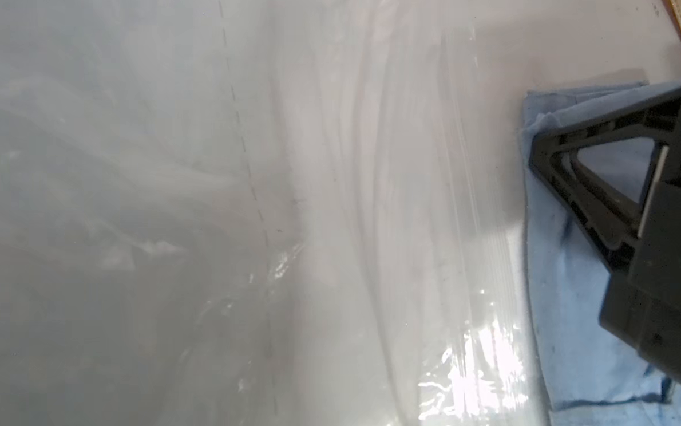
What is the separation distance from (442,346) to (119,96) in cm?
14.4

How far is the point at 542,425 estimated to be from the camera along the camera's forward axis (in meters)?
0.144

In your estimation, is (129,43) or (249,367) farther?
(129,43)

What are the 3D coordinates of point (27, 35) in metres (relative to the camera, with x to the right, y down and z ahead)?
(-0.101, -0.054, 0.152)

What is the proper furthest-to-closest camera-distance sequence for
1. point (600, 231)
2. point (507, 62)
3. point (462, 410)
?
1. point (507, 62)
2. point (462, 410)
3. point (600, 231)

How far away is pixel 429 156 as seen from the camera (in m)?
0.166

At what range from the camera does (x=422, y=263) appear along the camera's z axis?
0.154 m

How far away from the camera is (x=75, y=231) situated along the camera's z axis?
13.8cm

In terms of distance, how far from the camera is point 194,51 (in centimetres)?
16.0

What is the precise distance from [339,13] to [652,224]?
145mm

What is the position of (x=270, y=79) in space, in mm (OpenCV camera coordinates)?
(-26, -49, 162)

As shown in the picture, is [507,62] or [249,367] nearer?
[249,367]

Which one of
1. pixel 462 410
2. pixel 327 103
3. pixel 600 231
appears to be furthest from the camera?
pixel 327 103

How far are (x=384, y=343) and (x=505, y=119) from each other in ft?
0.375

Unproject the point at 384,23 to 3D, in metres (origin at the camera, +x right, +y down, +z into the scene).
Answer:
(0.021, -0.080, 0.179)

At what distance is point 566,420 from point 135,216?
171 millimetres

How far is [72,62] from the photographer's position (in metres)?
0.152

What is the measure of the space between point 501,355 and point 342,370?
0.066 m

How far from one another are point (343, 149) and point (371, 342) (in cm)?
7.2

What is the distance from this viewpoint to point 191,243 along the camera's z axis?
0.468ft

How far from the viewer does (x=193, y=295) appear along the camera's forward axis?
0.455ft

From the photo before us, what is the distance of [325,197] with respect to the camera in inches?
6.07

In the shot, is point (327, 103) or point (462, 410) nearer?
point (462, 410)
